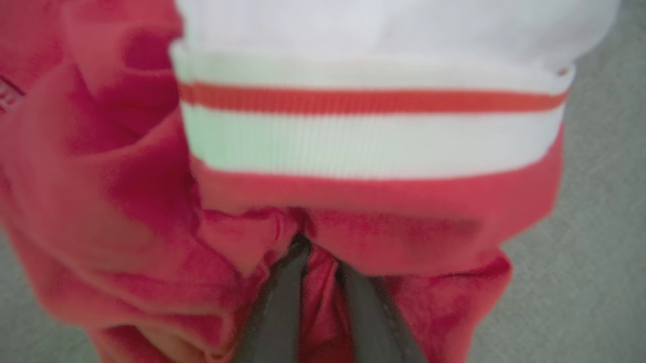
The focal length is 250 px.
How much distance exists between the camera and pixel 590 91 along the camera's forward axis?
0.125 meters

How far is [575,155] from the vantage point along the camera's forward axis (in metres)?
0.120

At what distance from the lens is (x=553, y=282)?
11.3 centimetres

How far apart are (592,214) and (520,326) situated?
0.230ft

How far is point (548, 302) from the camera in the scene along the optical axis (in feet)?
0.368

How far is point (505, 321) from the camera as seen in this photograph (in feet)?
0.353

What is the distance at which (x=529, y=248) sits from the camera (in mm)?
112

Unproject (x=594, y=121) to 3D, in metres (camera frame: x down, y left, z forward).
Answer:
(-0.030, -0.147, 0.124)

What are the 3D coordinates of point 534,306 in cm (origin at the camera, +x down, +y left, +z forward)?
(6.1, -10.0, 11.1)

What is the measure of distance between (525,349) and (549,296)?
2.7 centimetres

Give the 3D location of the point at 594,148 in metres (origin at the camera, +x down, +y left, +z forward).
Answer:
(-0.015, -0.145, 0.123)

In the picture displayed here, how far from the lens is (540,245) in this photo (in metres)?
0.113

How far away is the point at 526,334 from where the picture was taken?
10.9 cm

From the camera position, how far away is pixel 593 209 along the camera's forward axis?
0.120 m
